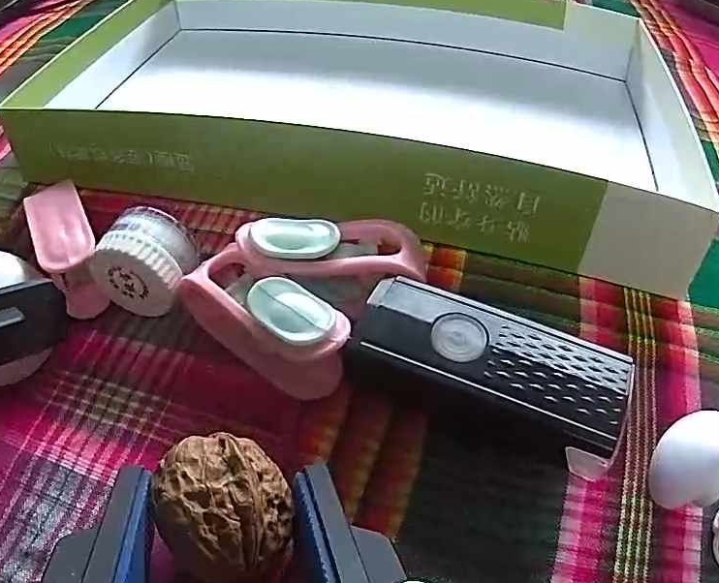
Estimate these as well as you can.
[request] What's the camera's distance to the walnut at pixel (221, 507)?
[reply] 10.0 centimetres
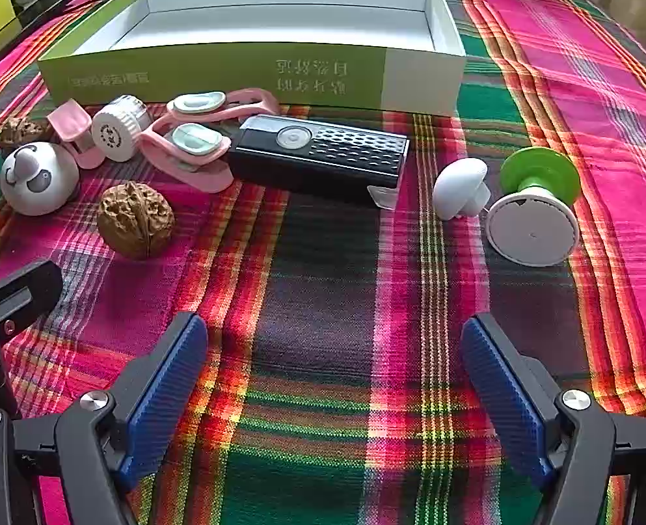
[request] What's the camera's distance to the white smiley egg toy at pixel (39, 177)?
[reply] 14.3 centimetres
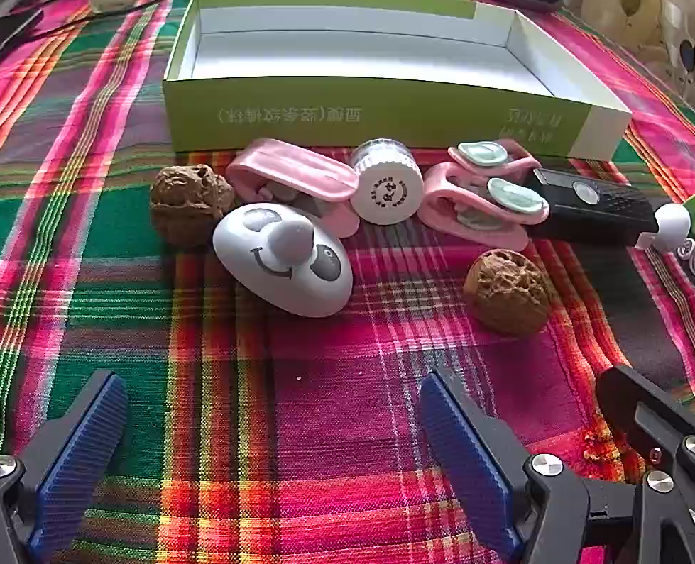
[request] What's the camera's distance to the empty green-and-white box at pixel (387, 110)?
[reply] 17.4 centimetres
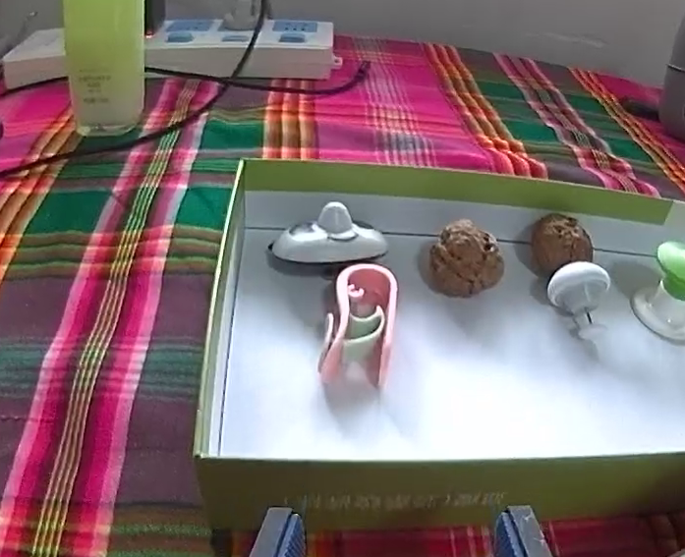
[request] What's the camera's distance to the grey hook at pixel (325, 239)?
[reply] 22.4 centimetres
